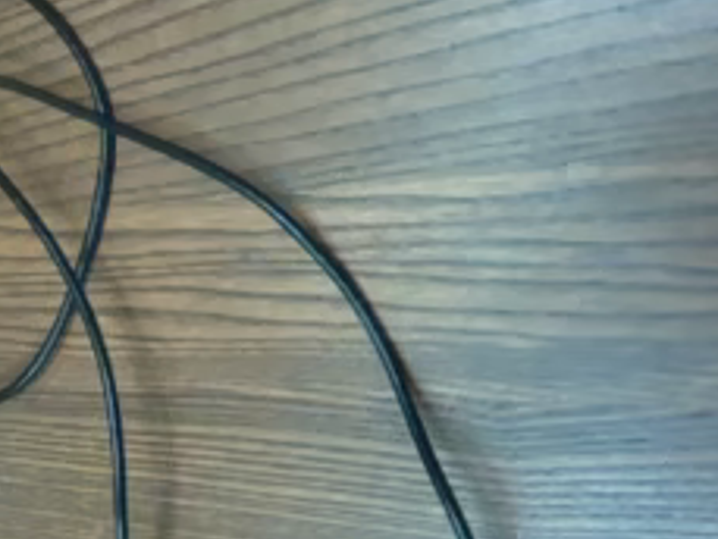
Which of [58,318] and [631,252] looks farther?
[58,318]

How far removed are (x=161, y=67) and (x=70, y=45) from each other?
38 millimetres

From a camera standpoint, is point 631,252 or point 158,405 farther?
point 158,405

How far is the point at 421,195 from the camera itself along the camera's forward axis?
33.7 cm

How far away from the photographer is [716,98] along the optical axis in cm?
30.5

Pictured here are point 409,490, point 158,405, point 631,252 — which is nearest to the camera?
point 631,252

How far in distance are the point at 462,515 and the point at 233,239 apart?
0.385ft

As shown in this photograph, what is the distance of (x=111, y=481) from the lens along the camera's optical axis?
0.405m

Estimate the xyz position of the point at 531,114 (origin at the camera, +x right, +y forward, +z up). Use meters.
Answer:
(0.049, 0.321, 0.046)

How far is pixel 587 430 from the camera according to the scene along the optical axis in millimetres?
339

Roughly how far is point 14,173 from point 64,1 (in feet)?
0.239

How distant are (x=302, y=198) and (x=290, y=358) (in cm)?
5.8

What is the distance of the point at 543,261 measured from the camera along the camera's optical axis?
1.084ft

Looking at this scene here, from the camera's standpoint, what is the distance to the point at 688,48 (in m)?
0.304

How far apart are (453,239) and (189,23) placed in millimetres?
115

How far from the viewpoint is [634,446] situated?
33.6 cm

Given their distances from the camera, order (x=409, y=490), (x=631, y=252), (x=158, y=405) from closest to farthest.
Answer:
(x=631, y=252) < (x=409, y=490) < (x=158, y=405)

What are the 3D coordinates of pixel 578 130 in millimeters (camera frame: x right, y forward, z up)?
(61, 318, 41)

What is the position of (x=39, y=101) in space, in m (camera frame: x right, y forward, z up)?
(-0.122, 0.375, 0.065)

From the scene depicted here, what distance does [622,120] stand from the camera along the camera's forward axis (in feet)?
1.029

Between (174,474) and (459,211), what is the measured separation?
15.3 cm

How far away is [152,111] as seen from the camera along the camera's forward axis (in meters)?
0.360
